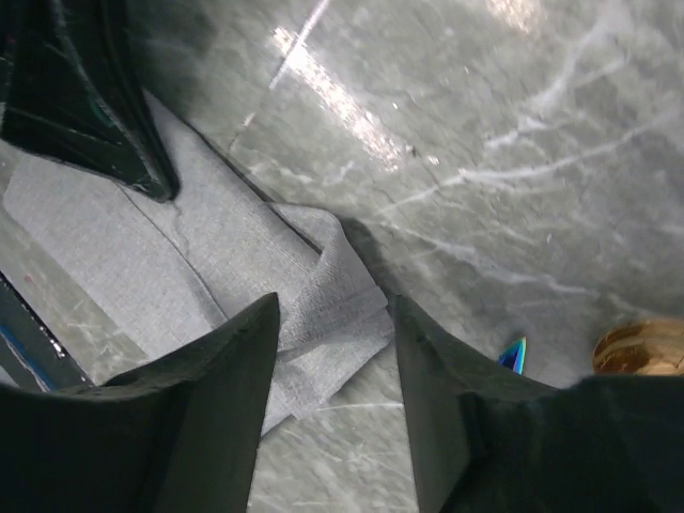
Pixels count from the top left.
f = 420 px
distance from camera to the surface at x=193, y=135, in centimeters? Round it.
23
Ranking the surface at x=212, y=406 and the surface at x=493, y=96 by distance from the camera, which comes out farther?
surface at x=493, y=96
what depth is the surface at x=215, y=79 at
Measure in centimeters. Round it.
21
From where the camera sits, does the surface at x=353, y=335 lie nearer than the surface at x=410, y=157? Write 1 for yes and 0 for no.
0
